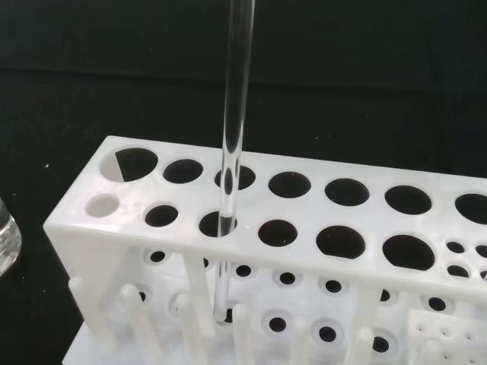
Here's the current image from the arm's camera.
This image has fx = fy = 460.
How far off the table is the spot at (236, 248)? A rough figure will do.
9 centimeters
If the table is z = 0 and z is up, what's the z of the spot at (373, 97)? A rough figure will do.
0 centimeters
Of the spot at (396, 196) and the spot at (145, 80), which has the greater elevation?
the spot at (396, 196)
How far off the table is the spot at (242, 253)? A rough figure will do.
9 centimeters
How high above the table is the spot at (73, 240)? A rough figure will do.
8 centimeters
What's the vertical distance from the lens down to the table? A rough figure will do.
25 centimeters
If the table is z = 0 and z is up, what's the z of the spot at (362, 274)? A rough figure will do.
9 centimeters
